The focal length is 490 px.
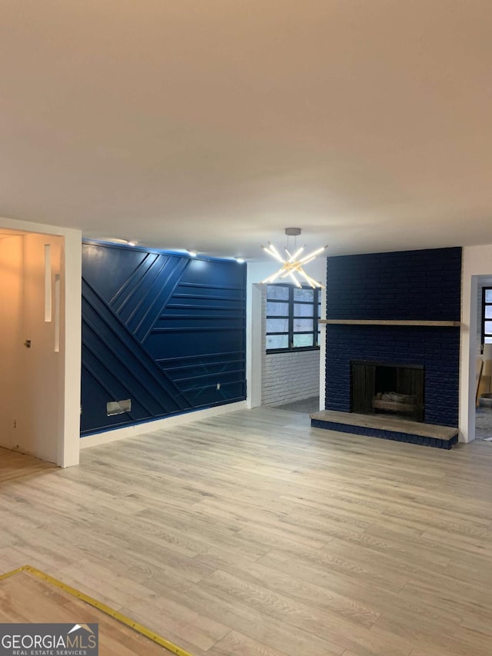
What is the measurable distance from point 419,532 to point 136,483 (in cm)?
235

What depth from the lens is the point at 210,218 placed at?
13.2 ft

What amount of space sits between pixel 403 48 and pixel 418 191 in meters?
1.81

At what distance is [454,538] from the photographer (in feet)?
10.8

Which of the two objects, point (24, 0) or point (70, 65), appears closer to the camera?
point (24, 0)

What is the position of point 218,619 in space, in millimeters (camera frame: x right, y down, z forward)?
(-134, 1427, 2395)

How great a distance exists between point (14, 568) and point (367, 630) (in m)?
1.99

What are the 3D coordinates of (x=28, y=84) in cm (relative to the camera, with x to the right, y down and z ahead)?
(-75, -84, 169)

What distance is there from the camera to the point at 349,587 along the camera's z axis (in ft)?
8.87

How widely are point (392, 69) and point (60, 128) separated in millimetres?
1383

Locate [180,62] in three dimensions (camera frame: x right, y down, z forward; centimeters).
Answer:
(-20, -82, 152)

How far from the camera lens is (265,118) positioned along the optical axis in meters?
1.95

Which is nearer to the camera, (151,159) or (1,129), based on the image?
(1,129)

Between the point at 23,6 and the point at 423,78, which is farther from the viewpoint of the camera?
the point at 423,78

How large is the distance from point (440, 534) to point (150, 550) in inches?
76.9

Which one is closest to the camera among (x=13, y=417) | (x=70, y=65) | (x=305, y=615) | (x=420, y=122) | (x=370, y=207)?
(x=70, y=65)

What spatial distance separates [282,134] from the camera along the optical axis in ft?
6.98

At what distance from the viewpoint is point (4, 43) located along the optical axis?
4.66 ft

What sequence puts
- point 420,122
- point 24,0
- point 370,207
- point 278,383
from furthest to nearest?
point 278,383, point 370,207, point 420,122, point 24,0

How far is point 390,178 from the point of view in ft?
9.24

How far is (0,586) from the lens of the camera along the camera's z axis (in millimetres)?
2650

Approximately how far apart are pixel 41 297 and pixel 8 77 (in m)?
3.54

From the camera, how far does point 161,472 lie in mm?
4609
